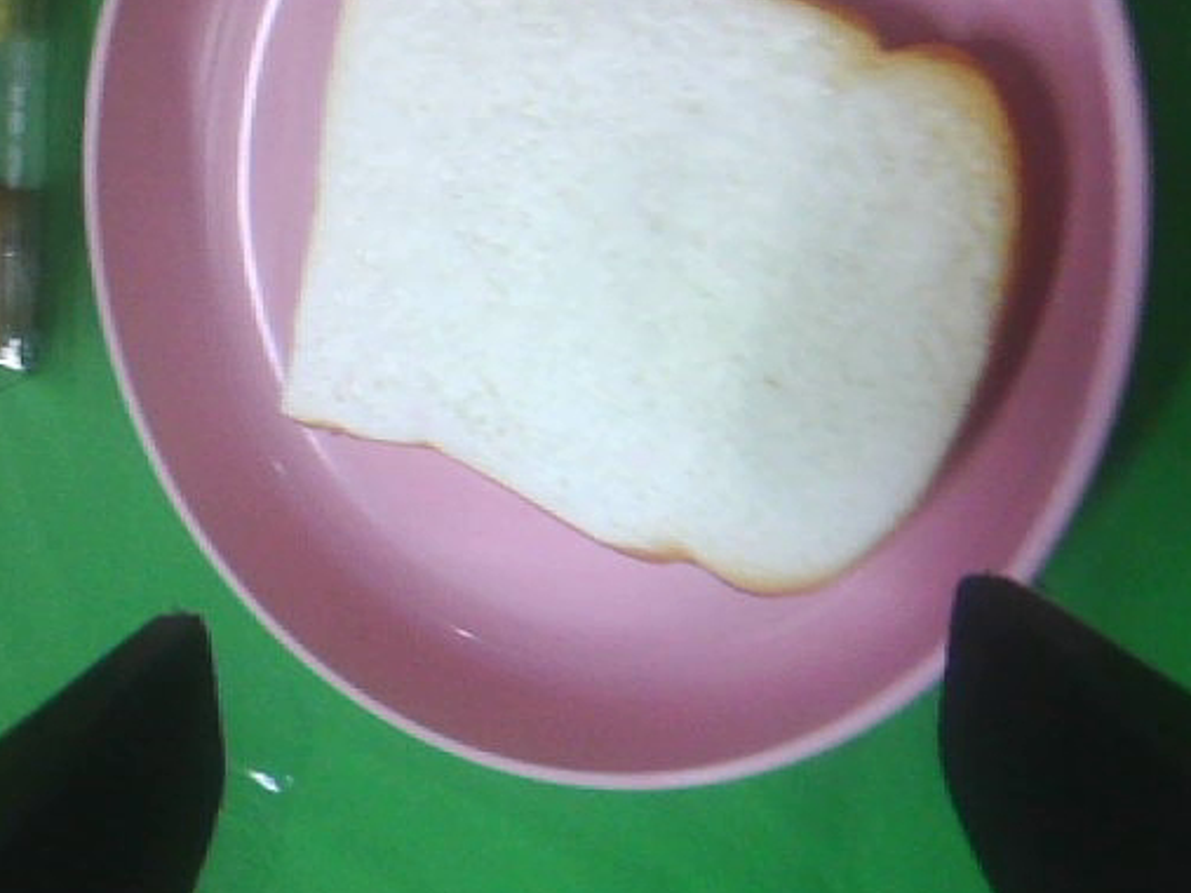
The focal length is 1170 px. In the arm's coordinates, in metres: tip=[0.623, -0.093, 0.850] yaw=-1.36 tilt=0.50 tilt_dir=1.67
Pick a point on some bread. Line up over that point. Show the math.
Bread: pixel (658, 252)
Going straight down, the gripper lands at: (793, 432)
Error right in the image ≈ -0.026 m
Error up in the image ≈ 0.026 m
Image right, in the arm's axes = (cos(yaw), sin(yaw)) = (cos(-1.36), sin(-1.36)) = (0.209, -0.978)
Image up, in the arm's axes = (-sin(yaw), cos(yaw)) = (0.978, 0.209)
Move = error right × image right + error up × image up = -0.026 × (0.209, -0.978) + 0.026 × (0.978, 0.209) = (0.020, 0.031) m
Goal = tip + move = (0.623, -0.093) + (0.020, 0.031) = (0.643, -0.062) m
Distance to move = √(0.020² + 0.031²) = 0.037 m
Already lined up (within 0.02 m)? 0.037 ≥ 0.02, so no
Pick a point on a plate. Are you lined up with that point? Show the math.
Plate: pixel (560, 659)
Going straight down, the gripper lands at: (793, 432)
Error right in the image ≈ -0.049 m
Error up in the image ≈ -0.064 m
Image right, in the arm's axes = (cos(yaw), sin(yaw)) = (cos(-1.36), sin(-1.36)) = (0.209, -0.978)
Image up, in the arm's axes = (-sin(yaw), cos(yaw)) = (0.978, 0.209)
Move = error right × image right + error up × image up = -0.049 × (0.209, -0.978) + (-0.064) × (0.978, 0.209) = (-0.073, 0.035) m
Goal = tip + move = (0.623, -0.093) + (-0.073, 0.035) = (0.550, -0.058) m
Distance to move = √((-0.073)² + 0.035²) = 0.081 m
Lined up (within 0.02 m)? 0.081 ≥ 0.02, so no
